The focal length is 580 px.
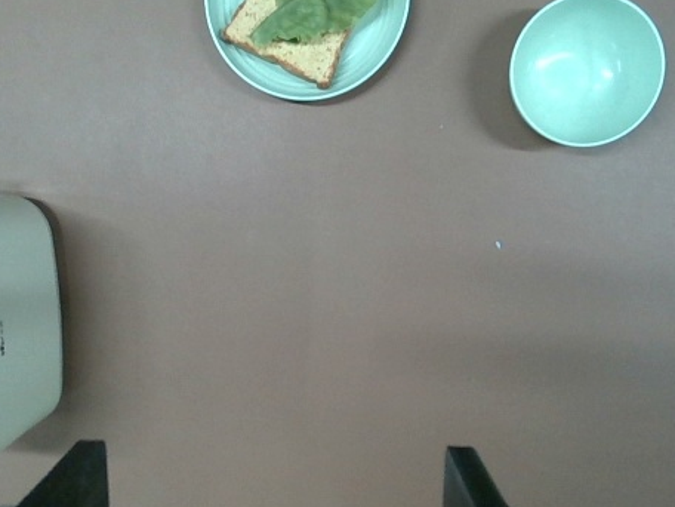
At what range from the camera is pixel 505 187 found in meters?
0.59

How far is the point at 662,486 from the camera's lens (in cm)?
61.9

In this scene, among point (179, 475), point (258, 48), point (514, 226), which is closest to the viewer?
point (258, 48)

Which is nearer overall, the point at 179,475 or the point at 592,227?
the point at 592,227

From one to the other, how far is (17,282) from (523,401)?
0.52 metres

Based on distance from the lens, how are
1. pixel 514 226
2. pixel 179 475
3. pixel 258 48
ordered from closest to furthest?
1. pixel 258 48
2. pixel 514 226
3. pixel 179 475

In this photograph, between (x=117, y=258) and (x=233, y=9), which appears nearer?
(x=233, y=9)

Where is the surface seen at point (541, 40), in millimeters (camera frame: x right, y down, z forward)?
(191, -199, 547)

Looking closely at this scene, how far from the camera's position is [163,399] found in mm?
628

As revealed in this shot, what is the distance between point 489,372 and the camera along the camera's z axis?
2.007 feet

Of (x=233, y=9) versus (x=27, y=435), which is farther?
(x=27, y=435)

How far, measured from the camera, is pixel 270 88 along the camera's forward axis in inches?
22.43

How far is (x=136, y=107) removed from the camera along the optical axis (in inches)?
23.31

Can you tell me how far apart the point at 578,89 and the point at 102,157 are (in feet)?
1.60

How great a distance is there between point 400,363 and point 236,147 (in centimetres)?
28.6

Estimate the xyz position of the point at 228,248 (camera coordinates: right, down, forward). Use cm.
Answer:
(-11.6, -0.5, 60.6)

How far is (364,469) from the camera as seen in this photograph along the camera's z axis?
62.9 centimetres

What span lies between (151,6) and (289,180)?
0.23 m

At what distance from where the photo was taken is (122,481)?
64.0 centimetres

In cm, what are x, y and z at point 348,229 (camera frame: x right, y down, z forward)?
(1.1, -2.5, 60.0)

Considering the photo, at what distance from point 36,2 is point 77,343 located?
364 mm

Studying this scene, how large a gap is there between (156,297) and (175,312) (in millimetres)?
26

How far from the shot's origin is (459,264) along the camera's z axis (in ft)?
1.97
